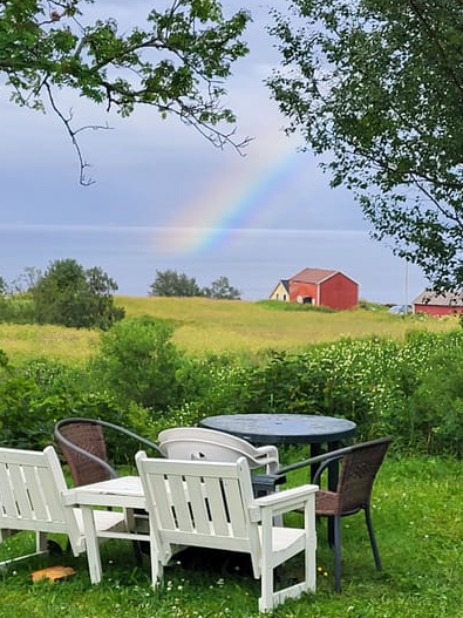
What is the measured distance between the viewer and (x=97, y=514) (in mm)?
4468

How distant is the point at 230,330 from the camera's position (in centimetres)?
1381

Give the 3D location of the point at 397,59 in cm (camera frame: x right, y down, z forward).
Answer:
(127, -190, 644)

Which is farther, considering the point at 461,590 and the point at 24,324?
the point at 24,324

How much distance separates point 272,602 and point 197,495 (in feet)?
1.81

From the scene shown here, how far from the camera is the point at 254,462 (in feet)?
13.7

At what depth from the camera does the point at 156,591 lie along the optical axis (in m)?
3.83

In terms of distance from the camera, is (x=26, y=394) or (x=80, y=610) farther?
(x=26, y=394)

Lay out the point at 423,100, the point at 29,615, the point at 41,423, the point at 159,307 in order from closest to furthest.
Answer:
the point at 29,615, the point at 423,100, the point at 41,423, the point at 159,307

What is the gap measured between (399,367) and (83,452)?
20.7 feet

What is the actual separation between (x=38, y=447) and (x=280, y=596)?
13.5ft

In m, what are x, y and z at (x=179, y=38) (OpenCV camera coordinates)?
(-0.50, -2.62, 8.15)

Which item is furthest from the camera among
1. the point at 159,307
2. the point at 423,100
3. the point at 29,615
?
the point at 159,307

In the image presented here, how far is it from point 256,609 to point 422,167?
13.6ft

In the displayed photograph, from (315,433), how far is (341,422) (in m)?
0.53

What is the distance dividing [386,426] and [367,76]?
352cm

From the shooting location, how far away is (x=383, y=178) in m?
7.04

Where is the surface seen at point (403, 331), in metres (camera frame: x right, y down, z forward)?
(2.82, 0.36, 13.83)

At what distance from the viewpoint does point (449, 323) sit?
494 inches

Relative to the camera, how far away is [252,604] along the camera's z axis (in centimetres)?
374

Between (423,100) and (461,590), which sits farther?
(423,100)

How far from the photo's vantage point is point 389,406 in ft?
28.5

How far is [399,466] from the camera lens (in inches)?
292
